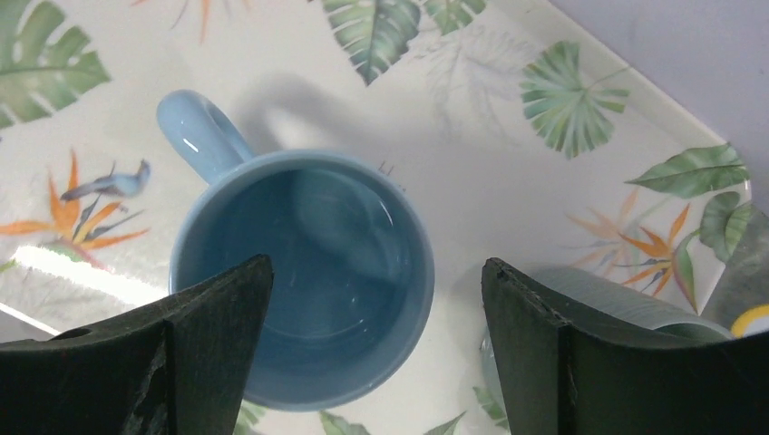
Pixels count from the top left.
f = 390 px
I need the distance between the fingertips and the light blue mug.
Roughly 7.1 centimeters

